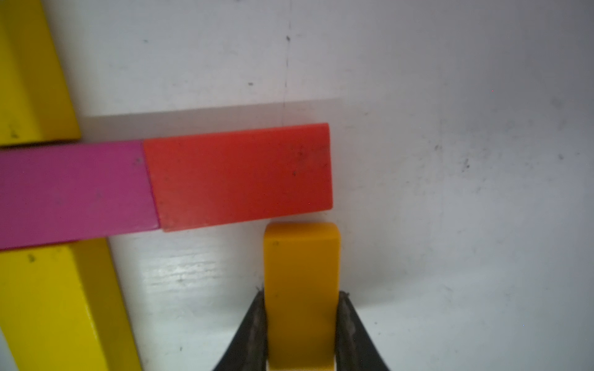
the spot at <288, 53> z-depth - 72 mm.
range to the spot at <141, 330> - 86 mm.
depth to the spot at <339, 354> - 82 mm.
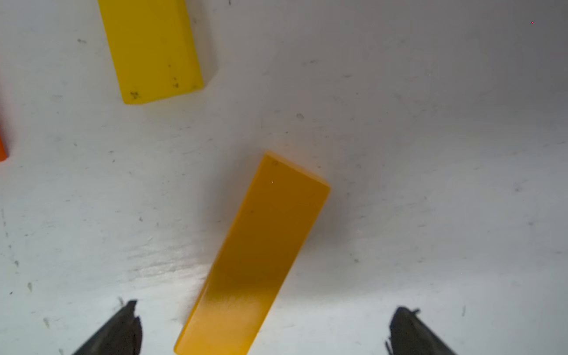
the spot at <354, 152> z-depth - 132 mm.
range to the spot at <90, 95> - 117 mm.
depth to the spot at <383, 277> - 144 mm.
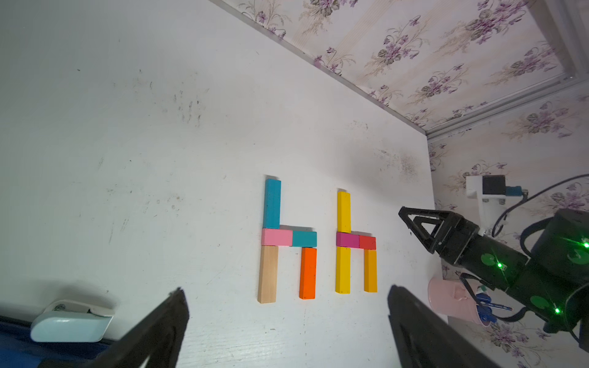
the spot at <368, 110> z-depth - 650 mm.
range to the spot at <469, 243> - 302 mm.
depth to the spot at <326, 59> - 591 mm.
